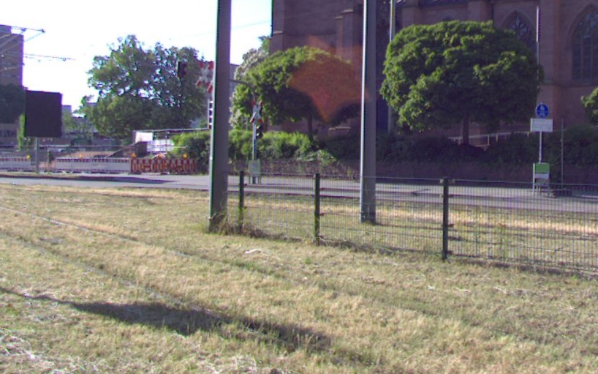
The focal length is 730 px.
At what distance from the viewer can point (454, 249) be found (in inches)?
435

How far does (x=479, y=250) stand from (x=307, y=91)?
102 feet

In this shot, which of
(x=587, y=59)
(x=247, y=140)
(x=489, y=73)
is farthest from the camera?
(x=247, y=140)

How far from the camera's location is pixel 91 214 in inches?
691

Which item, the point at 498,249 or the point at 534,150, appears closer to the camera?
the point at 498,249

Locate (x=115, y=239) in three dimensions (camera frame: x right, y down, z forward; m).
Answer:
(-2.92, 0.81, 12.48)

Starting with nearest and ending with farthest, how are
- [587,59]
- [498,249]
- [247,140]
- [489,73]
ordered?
[498,249] < [489,73] < [587,59] < [247,140]

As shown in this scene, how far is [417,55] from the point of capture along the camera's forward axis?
3456cm

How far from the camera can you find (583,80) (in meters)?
43.4

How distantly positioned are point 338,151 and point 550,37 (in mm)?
15172

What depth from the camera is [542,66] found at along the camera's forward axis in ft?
116

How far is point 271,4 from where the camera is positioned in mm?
65199

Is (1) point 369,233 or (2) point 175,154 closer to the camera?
(1) point 369,233

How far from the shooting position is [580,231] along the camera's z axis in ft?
45.8

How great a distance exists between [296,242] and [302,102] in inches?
1184

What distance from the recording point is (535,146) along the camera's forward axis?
1280 inches

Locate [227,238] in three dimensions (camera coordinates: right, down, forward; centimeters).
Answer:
(-112, 82, 1235)

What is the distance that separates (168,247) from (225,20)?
465cm

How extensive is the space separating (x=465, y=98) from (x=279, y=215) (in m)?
20.3

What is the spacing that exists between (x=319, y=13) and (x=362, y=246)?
53.1 meters

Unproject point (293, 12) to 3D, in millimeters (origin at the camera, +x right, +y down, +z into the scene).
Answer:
(-401, -14746, 63474)

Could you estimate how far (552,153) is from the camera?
31.5 metres

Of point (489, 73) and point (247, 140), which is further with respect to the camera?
point (247, 140)
